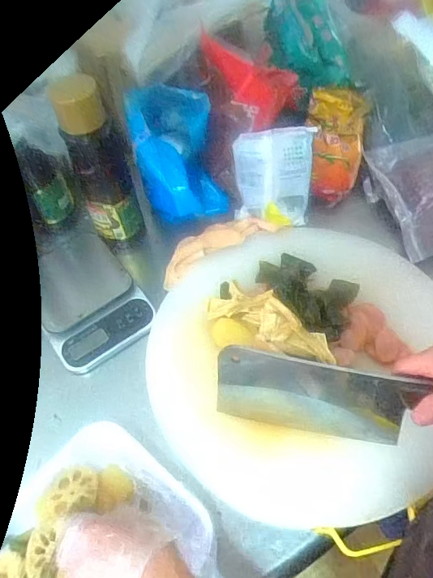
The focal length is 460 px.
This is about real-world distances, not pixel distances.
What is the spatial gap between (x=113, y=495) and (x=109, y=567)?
0.453 feet

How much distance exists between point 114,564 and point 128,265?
18.04 inches

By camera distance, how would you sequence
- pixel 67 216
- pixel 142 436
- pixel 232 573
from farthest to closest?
pixel 67 216, pixel 142 436, pixel 232 573

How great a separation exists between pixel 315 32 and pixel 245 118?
0.758 ft

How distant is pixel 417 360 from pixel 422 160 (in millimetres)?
413

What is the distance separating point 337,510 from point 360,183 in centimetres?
52.5

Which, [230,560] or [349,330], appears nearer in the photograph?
[230,560]

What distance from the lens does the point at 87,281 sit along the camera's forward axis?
2.463 feet

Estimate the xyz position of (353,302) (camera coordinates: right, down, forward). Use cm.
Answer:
(18.7, 1.8, 63.1)

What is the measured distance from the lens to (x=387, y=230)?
75.3 cm

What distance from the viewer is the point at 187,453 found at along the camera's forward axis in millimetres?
565

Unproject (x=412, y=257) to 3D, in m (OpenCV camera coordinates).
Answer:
(0.290, -0.046, 0.687)

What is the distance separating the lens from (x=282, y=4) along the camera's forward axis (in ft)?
2.581

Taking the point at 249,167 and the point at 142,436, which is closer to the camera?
the point at 142,436

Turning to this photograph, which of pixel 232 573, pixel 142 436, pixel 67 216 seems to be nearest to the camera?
pixel 232 573

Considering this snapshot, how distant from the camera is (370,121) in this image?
2.547 ft

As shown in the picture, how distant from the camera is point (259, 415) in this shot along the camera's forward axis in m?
0.553

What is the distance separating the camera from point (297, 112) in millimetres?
742

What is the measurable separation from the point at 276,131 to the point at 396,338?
335 mm

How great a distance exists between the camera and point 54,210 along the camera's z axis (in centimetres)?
71.8

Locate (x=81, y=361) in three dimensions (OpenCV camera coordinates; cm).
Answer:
(-18.0, 9.7, 61.9)

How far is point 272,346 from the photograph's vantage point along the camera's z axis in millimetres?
583

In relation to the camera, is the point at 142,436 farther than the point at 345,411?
Yes
